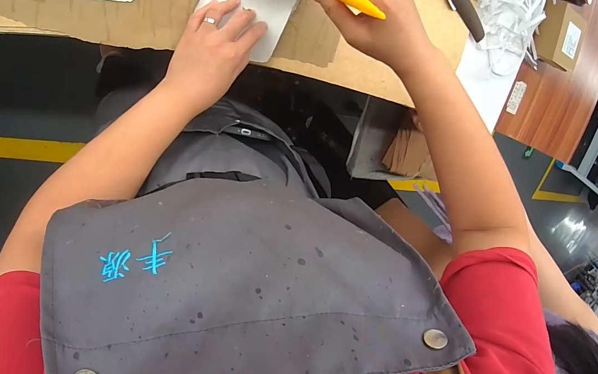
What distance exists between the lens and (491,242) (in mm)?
278

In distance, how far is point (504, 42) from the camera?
0.484m

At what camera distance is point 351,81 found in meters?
0.438

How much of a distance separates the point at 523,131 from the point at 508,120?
0.092 m

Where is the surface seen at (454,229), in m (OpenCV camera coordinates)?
(0.159, 0.043, 0.320)

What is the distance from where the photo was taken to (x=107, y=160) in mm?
263

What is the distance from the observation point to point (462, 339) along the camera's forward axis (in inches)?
6.37

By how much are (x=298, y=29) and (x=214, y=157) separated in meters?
0.189

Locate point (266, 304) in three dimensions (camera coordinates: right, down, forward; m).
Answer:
(-0.014, 0.054, 0.149)

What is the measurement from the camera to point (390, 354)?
14.3cm

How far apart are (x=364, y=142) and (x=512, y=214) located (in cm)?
49.7

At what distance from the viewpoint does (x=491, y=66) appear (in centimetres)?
50.8

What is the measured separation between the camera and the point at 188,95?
1.027ft

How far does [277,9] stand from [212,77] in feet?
0.399

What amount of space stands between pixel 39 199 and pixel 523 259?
40.5 centimetres

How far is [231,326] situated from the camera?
0.453 feet

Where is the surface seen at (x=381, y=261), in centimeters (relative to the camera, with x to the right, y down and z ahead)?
(5.0, 4.5, 20.0)
